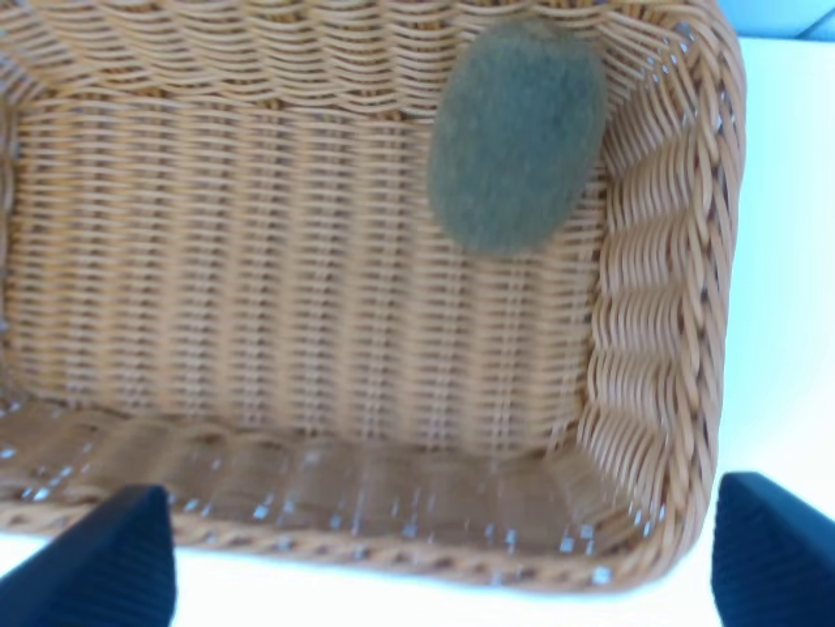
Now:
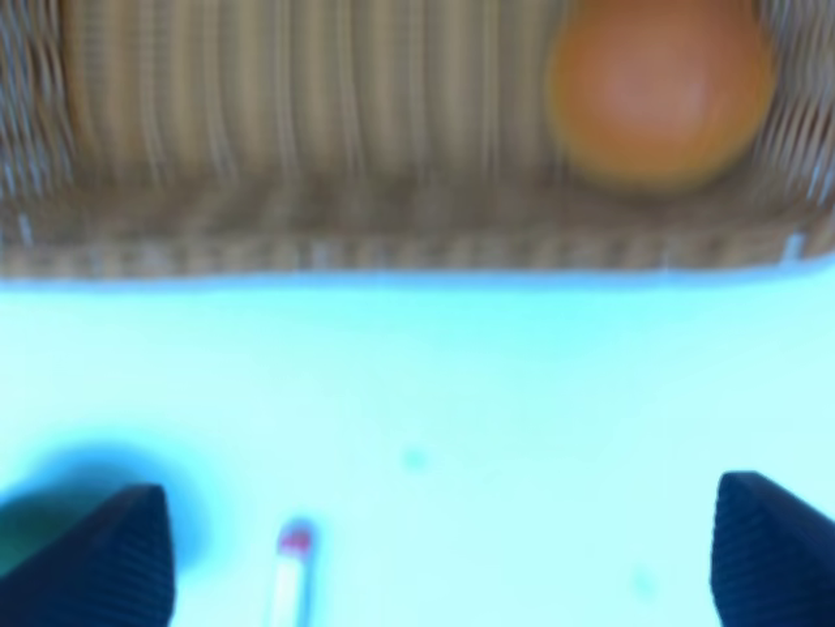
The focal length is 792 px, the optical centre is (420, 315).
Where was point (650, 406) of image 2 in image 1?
out of view
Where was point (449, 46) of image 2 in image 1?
[343, 334]
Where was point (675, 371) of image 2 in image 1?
out of view
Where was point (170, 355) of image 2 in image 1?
hidden
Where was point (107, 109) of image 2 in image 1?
[37, 348]
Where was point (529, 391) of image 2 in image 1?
out of view
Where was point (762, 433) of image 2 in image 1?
out of view
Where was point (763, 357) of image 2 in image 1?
out of view
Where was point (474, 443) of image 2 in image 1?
out of view
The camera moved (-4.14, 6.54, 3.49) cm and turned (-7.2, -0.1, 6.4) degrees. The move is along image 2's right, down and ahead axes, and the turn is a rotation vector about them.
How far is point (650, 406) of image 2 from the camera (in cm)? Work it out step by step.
Same point in image 1: out of view, so can't triangulate
Estimated depth ≈ 30.7 cm
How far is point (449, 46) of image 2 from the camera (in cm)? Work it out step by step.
Same point in image 1: (343, 334)
Lens distortion: small
Corrected for the turn = (343, 334) rotated by (7.2, 0.1, -6.4) degrees = (341, 243)
Parallax in y = 243 − 46 = 197 px
Pixels from centre = 243 − 315 = -72 px
Depth = (focal length × move down − pixels from centre × move ahead) / parallax = (792 × 6.54 − (-72) × 3.49) / 197 = (5179.68 − (-251.28)) / 197 = 5430.96 / 197 = 27.6 cm
